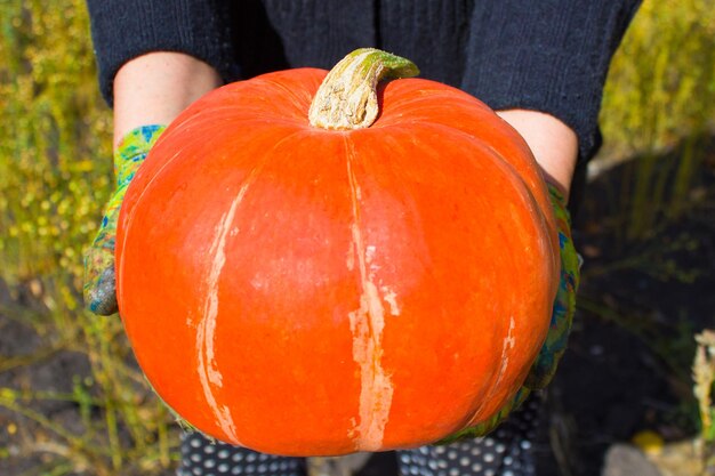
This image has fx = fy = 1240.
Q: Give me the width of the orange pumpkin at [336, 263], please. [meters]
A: 0.265 meters
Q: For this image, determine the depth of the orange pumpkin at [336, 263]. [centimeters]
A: 72.4 centimeters
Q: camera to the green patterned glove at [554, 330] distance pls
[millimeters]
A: 851 millimeters
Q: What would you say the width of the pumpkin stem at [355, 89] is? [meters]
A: 0.043 meters
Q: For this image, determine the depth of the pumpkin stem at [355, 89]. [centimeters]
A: 78.2 centimeters
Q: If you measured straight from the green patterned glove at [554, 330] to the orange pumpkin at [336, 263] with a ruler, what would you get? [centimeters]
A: 20.1 centimeters
